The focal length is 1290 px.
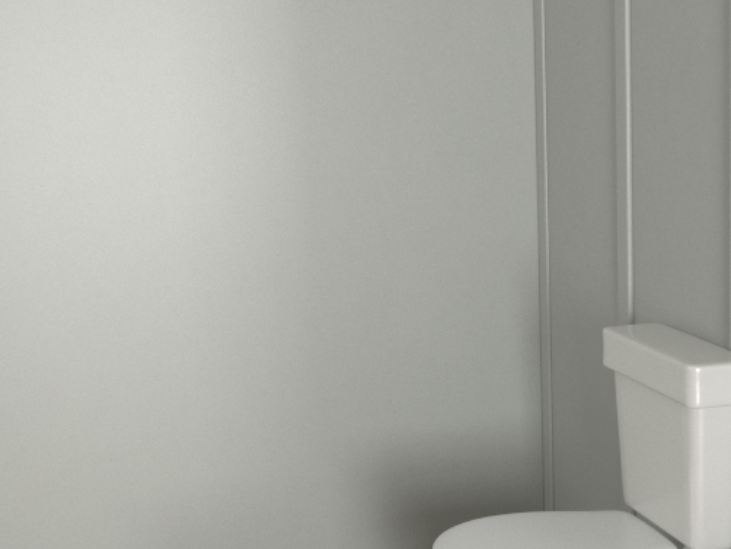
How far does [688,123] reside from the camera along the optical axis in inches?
94.6

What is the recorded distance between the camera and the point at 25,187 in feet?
8.85

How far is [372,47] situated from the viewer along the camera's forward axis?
113 inches

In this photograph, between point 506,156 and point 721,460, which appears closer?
point 721,460

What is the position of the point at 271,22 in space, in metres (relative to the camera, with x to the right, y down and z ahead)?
(-0.20, -0.55, 2.79)

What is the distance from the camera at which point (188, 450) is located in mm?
2900

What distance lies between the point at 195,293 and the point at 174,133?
36cm

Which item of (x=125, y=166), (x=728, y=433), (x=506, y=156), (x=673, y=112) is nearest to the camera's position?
(x=728, y=433)

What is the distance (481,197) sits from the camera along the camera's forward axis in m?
3.00

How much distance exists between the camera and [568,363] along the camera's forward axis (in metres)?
2.98

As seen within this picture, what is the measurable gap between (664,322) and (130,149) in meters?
1.15

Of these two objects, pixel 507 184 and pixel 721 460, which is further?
pixel 507 184

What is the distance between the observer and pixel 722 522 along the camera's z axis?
7.61 feet

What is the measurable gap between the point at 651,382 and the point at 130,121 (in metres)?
1.20

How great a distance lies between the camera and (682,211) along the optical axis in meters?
2.45

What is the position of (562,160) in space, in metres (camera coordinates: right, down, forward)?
(0.43, -0.25, 2.91)

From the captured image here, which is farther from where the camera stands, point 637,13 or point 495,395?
point 495,395

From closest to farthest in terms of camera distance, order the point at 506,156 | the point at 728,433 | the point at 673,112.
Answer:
the point at 728,433
the point at 673,112
the point at 506,156

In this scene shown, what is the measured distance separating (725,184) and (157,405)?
4.25 feet

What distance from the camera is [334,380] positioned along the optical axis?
297 centimetres

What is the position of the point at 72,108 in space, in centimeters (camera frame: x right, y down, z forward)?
(-63, -36, 270)

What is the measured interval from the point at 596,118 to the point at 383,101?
1.53 ft

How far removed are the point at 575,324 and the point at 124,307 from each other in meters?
1.00
